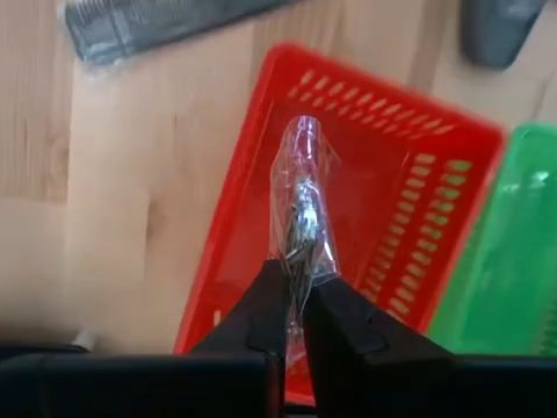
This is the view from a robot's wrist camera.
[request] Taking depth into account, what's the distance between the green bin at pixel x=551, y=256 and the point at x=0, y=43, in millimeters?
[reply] 335 mm
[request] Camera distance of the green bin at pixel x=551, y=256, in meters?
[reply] 0.241 m
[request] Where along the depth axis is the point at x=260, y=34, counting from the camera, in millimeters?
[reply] 198 mm
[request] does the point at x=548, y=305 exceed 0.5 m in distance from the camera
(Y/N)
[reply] N
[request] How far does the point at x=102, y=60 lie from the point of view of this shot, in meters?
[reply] 0.189 m
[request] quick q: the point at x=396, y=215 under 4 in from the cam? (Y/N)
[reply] N
